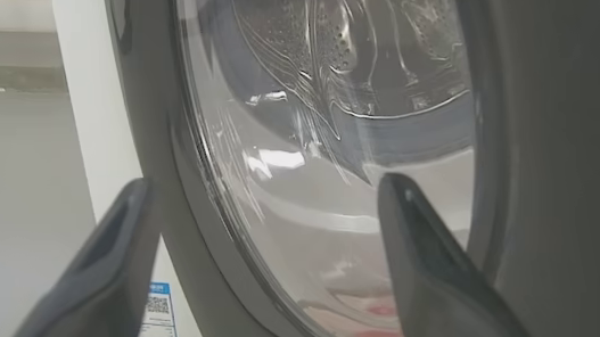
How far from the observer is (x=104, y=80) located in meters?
0.529

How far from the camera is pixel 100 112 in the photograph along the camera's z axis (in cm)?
55.0

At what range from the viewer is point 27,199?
1054 mm

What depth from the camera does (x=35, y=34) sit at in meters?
1.618

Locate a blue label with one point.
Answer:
(157, 314)
